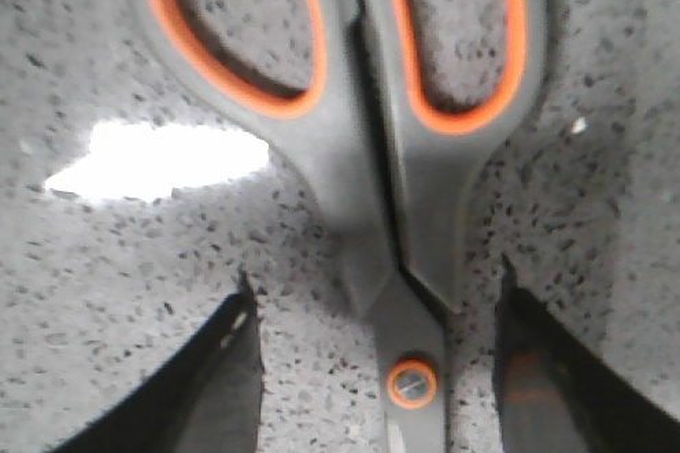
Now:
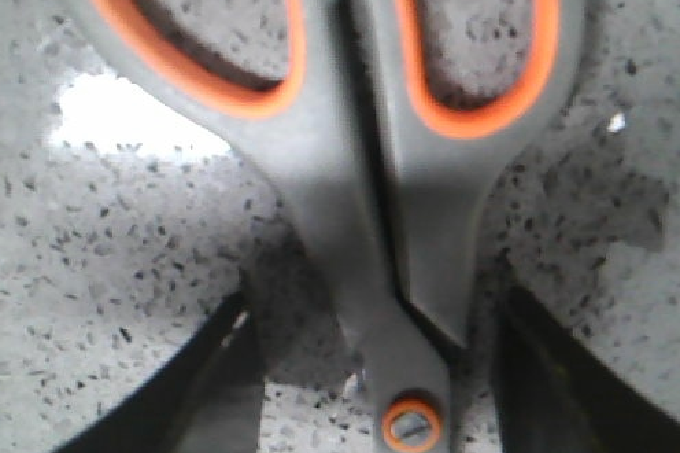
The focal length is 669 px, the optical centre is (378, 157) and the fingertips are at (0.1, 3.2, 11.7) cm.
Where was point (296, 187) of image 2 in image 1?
[317, 176]
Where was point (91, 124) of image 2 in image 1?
[150, 127]
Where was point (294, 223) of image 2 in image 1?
[313, 209]
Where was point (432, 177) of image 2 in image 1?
[428, 167]
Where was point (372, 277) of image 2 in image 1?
[378, 253]
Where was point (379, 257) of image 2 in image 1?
[384, 235]
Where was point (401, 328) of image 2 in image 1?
[402, 297]
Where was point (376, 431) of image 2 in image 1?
[382, 389]
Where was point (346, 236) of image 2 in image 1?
[357, 219]
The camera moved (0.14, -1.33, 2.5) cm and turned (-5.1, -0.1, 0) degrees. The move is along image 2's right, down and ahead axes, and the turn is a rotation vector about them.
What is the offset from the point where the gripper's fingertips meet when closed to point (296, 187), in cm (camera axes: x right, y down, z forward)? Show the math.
In image 1: (317, 176)
Lens distortion: small
With the camera's turn undone = (317, 176) rotated by (5.1, 0.1, 0) degrees = (318, 116)
Shift in y = 116 − 187 = -71 px
Pixels from centre = 116 − 157 = -41 px
Depth = (focal length × move down − pixels from centre × move ahead) / shift = (669 × (-1.33) − (-41) × 2.5) / (-71) = (-889.77 − (-102.5)) / (-71) = -787.27 / (-71) = 11.1 cm
Right of the camera = (x − centre x) × depth / focal length = (296 − 378) × 11.1 / 669 = -1.4 cm
Down from the camera = (y − centre y) × depth / focal length = (187 − 157) × 11.1 / 669 = 0.5 cm
From the fingertips = (right, down, depth) − fingertips = (-1.4, 0.5, 11.1) − (0.1, 3.2, 11.7) = (-1.5, -2.7, -0.6) cm
Would the fingertips close on that exact spot? no
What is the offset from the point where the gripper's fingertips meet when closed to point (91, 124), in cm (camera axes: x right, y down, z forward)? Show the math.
In image 1: (150, 127)
Lens distortion: small
With the camera's turn undone = (150, 127) rotated by (5.1, 0.1, 0) degrees = (149, 67)
Shift in x = 149 − 91 = 58 px
Pixels from centre = 149 − 378 = -229 px
Depth = (focal length × move right − pixels from centre × move ahead) / shift = (669 × 0.14 − (-229) × 2.5) / 58 = (93.66 − (-572.5)) / 58 = 666.16 / 58 = 11.5 cm
Right of the camera = (x − centre x) × depth / focal length = (91 − 378) × 11.5 / 669 = -4.9 cm
Down from the camera = (y − centre y) × depth / focal length = (124 − 157) × 11.5 / 669 = -0.6 cm
From the fingertips = (right, down, depth) − fingertips = (-4.9, -0.6, 11.5) − (0.1, 3.2, 11.7) = (-5.0, -3.8, -0.2) cm
Would the fingertips close on that exact spot? no
